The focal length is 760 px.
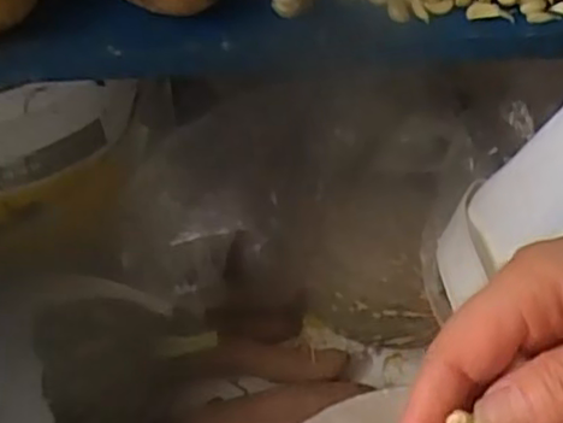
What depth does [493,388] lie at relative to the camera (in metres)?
0.218

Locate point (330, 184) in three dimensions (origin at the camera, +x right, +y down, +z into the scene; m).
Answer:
(0.045, -0.024, 0.691)

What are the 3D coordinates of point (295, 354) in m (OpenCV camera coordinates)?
(0.015, 0.129, 0.716)

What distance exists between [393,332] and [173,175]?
0.229 meters

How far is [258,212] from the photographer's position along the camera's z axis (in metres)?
0.656

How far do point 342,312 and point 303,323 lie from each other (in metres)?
0.099

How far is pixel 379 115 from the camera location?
2.243ft

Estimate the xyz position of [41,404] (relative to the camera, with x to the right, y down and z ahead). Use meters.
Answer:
(-0.177, 0.144, 0.630)

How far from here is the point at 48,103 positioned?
1.948 feet

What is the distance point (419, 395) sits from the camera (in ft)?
0.712

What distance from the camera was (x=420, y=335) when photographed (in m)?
0.661

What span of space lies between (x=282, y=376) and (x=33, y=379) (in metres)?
0.205

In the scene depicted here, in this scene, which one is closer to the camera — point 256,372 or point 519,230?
point 519,230

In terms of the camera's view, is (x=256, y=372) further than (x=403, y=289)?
Yes

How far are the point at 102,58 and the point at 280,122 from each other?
8.13 inches

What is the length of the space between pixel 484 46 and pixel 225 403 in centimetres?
39.7

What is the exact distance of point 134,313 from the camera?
0.659m

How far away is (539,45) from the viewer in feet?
1.638

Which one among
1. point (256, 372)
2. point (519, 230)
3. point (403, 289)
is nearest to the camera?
point (519, 230)

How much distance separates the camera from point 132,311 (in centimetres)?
65.9

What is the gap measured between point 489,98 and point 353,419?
0.342 meters

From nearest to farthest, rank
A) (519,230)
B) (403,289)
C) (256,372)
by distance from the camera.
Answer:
(519,230)
(403,289)
(256,372)
